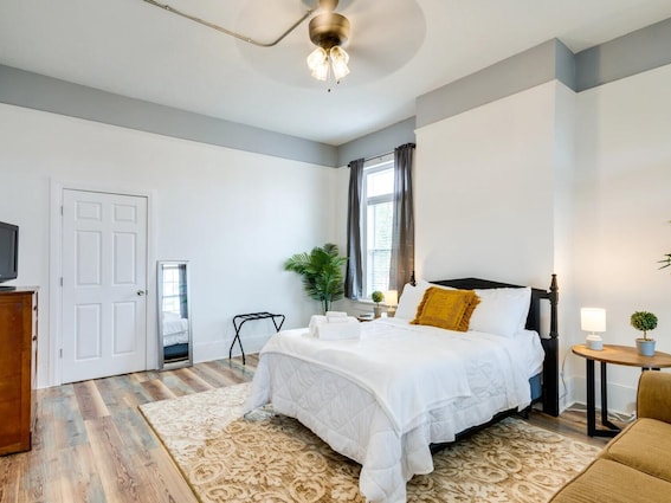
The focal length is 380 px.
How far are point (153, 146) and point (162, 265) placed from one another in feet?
4.65

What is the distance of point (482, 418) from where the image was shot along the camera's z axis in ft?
8.21

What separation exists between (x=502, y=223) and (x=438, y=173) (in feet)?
3.06

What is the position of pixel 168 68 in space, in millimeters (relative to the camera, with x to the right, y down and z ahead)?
(-1617, -1774, 3647)

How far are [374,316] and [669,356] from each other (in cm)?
271

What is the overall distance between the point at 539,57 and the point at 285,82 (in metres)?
2.25

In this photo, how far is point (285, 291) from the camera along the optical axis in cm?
562

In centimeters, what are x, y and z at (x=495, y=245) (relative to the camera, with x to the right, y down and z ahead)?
(152, -6, 373)

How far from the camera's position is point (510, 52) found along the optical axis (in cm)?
352

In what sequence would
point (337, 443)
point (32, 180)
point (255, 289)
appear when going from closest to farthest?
1. point (337, 443)
2. point (32, 180)
3. point (255, 289)

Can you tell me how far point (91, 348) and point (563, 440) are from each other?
441 cm

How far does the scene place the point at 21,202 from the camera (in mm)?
3645

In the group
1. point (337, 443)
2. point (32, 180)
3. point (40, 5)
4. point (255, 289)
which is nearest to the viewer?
point (337, 443)

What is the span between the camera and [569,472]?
91.8 inches

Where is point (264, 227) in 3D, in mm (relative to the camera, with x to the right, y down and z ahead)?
(-1012, -334, 5403)

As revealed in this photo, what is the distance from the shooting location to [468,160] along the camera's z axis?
396 cm

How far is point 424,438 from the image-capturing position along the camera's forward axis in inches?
80.6

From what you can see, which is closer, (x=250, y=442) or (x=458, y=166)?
(x=250, y=442)

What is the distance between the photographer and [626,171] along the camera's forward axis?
328 cm

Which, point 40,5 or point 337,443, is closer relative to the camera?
point 337,443

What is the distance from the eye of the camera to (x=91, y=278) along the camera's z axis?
4.02m

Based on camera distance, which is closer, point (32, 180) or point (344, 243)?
point (32, 180)

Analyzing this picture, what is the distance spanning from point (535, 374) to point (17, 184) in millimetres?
5020
